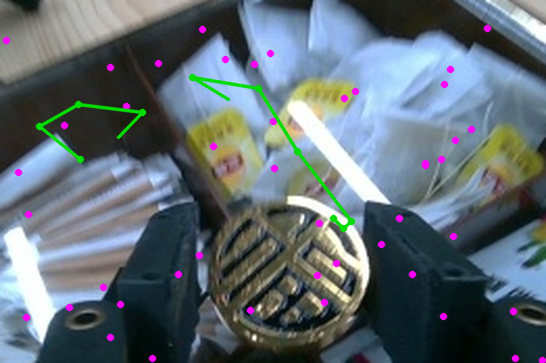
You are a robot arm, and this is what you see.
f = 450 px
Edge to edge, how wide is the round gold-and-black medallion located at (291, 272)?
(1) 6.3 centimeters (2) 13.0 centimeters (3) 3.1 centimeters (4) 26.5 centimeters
3
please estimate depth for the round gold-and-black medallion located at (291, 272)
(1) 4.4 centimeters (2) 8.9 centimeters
2
